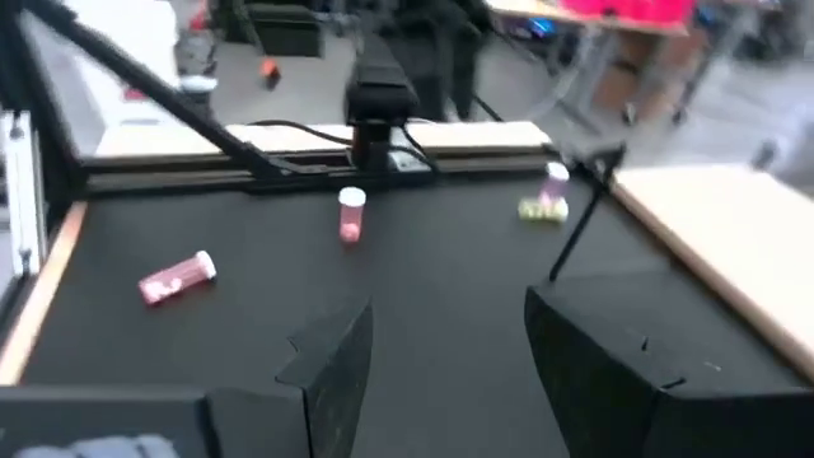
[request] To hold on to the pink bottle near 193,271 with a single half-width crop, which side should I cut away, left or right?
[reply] Right.
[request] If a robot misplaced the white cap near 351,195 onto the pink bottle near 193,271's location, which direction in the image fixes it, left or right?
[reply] Right.
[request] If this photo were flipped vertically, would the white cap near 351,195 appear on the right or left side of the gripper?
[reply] Left.
